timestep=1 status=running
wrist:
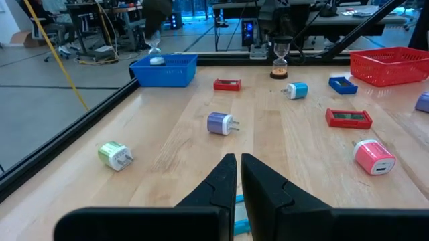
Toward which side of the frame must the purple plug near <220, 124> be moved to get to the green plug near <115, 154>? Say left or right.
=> left
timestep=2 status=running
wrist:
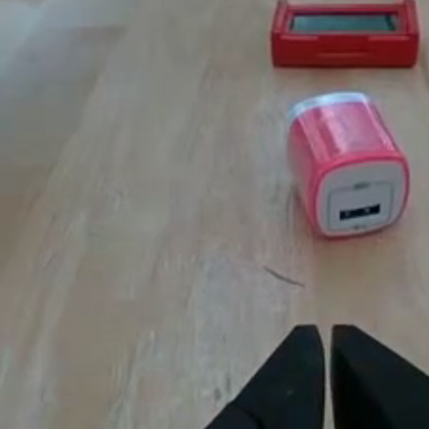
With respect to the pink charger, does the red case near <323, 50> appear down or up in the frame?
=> up
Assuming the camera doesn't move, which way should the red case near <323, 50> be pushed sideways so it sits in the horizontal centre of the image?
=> left
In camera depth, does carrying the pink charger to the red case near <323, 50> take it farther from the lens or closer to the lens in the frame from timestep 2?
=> farther
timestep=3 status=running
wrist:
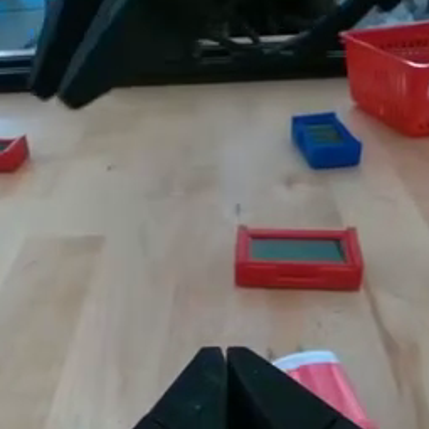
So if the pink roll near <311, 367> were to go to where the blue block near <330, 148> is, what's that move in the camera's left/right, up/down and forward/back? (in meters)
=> 0.059 m to the right, 0.116 m up, 0.179 m forward
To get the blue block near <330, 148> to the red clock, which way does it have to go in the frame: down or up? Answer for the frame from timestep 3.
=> down
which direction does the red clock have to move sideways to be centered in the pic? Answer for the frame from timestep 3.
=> left
